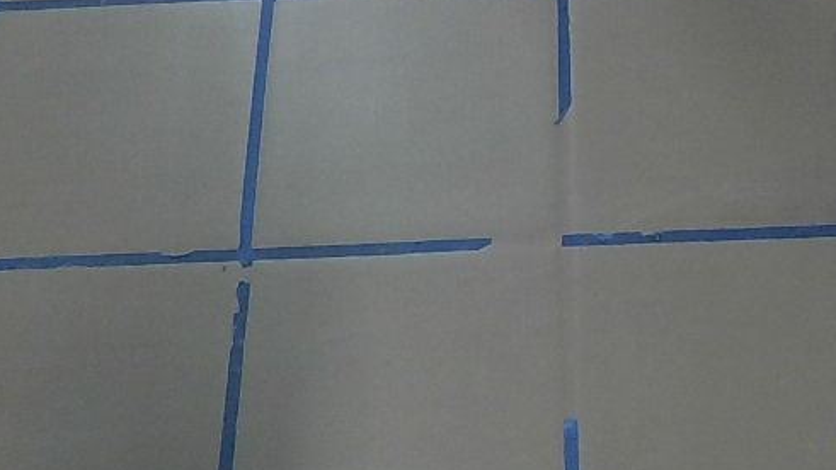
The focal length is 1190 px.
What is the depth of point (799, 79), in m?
0.931
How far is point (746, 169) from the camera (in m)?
0.902
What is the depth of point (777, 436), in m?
0.814
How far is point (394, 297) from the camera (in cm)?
87.3
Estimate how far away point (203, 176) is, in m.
0.923
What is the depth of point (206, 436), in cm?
83.4
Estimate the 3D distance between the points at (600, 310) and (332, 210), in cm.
21.9
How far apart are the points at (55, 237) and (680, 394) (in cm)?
48.7
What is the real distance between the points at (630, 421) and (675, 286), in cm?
10.6
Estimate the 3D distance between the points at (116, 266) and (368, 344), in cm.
20.7
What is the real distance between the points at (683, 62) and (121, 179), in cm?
45.2
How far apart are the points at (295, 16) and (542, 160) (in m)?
0.250
